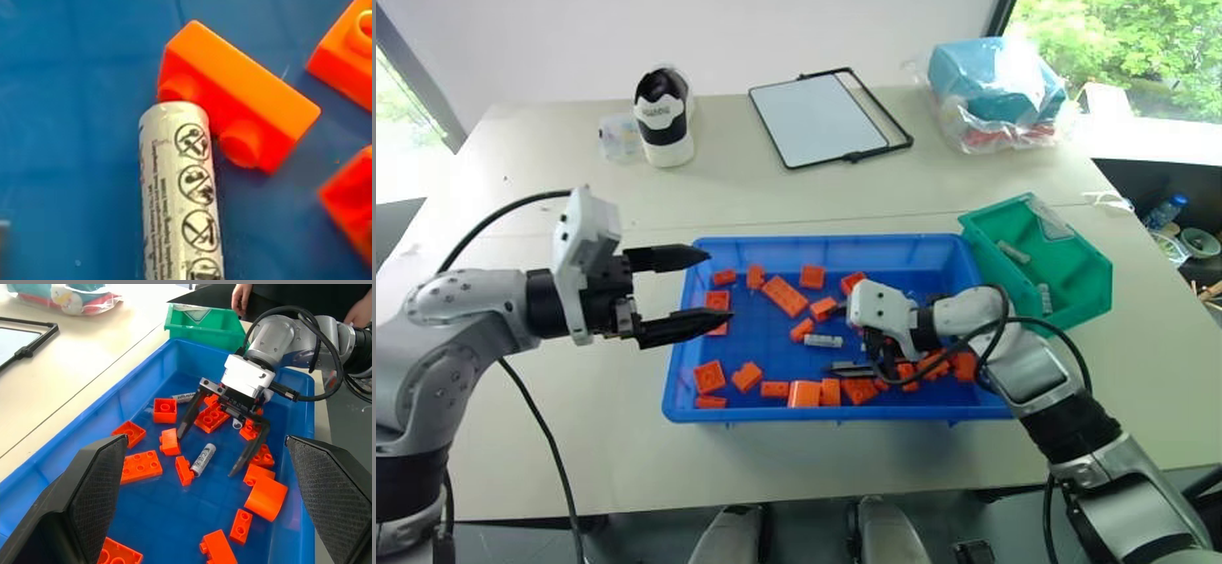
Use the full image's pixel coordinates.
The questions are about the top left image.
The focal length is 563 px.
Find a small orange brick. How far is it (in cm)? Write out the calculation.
Pixel: (239, 97)
Edge pixels: (164, 55), (293, 147)
Size in the image = sqrt((293 - 164)^2 + (147 - 55)^2) = 158 px
Actual size ≈ 3.4 cm
Distance from the camera = focal length * actual size / size in the image = 563 * 3.4 / 158 = 12.1 cm
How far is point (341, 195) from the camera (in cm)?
11.8
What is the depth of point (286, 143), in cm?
11.3
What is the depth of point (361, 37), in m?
0.127
